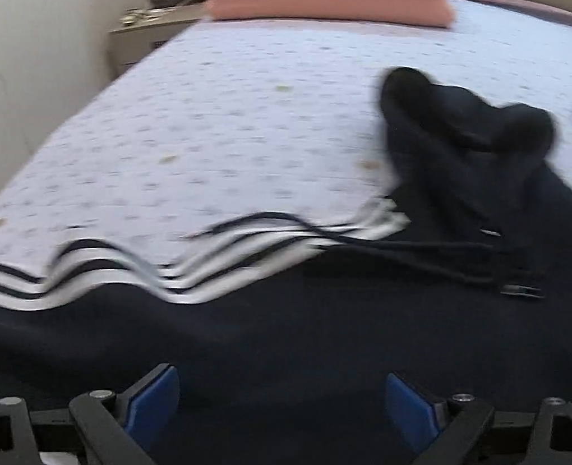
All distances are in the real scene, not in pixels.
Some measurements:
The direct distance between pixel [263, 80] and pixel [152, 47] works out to 104.8cm.
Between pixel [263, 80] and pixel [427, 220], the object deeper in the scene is pixel [263, 80].
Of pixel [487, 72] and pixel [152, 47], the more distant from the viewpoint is pixel [152, 47].
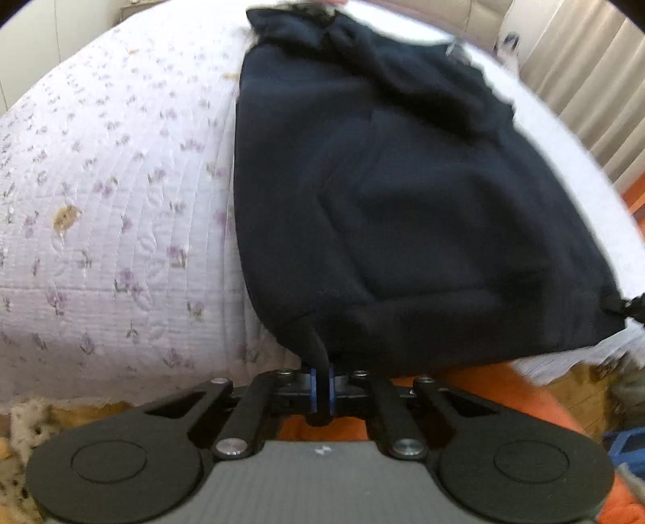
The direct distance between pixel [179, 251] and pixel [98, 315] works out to 6.6cm.
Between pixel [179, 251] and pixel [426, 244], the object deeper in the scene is pixel [426, 244].
